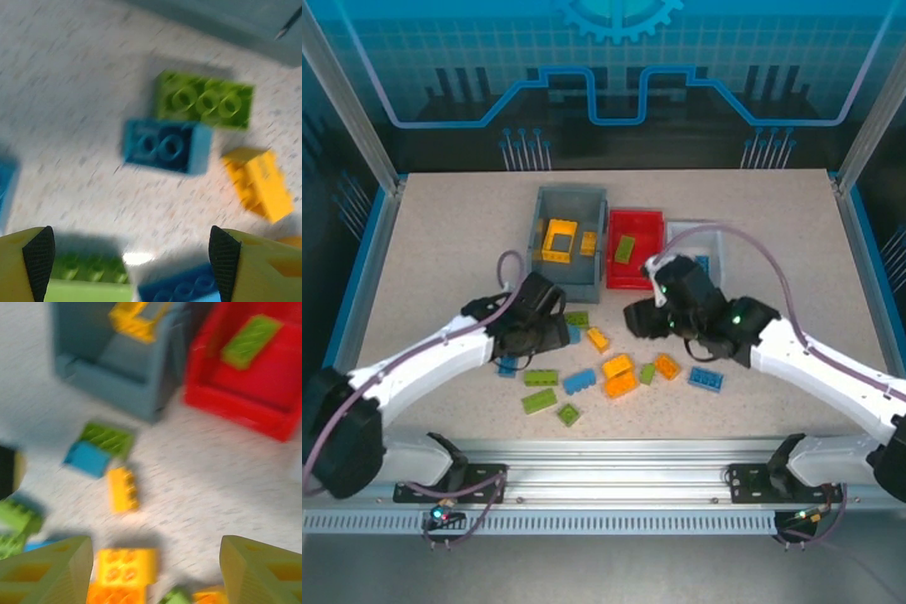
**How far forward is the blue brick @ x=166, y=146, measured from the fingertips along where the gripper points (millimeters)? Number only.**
71

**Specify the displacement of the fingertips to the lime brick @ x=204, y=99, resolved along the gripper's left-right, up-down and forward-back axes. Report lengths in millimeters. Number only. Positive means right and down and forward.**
(47, -30, 91)

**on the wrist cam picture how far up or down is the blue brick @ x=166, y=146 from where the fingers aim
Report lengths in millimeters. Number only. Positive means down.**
-6

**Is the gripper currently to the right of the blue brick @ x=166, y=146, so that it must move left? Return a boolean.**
false

